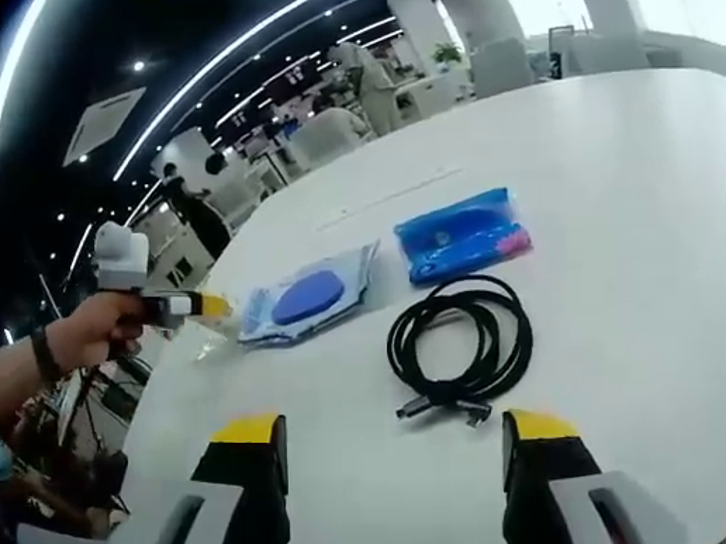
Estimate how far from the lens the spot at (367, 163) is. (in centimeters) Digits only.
77.8
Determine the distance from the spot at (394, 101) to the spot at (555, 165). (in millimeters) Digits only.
2510
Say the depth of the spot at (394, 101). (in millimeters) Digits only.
2415
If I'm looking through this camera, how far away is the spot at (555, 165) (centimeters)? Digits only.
34.3
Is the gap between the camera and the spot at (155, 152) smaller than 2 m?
No.
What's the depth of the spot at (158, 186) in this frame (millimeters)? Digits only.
4623
